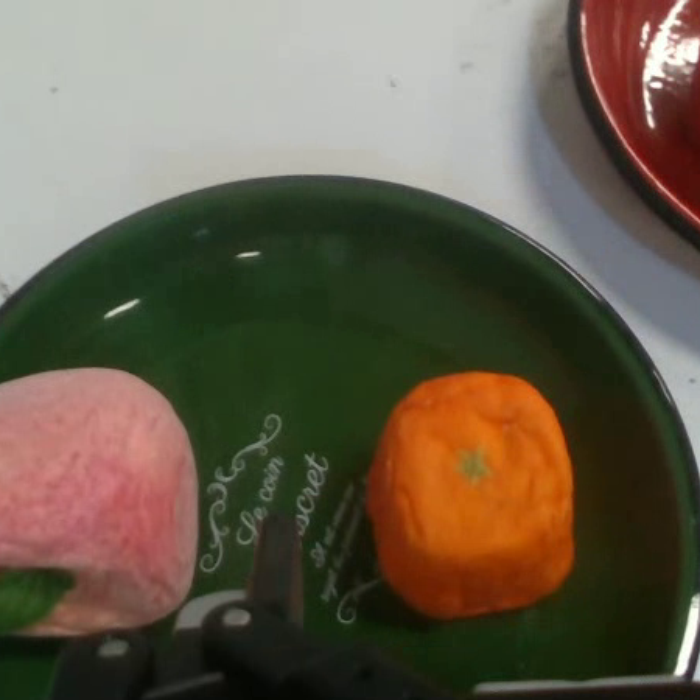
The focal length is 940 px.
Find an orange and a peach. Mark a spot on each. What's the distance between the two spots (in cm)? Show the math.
Orange: pixel (472, 492), depth ≈ 24.0 cm
Peach: pixel (64, 495), depth ≈ 23.2 cm
Gap across the image ≈ 10.1 cm
Depth gap = 24.0 − 23.2 = 0.8 cm
Straight-line distance = √(gap across the image² + depth gap²) = √(10.1² + 0.8²) = 10.1 cm
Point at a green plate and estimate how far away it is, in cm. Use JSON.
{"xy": [297, 265], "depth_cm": 31.3}
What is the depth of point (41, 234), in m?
0.335
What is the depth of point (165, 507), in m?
0.246
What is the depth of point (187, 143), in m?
0.350
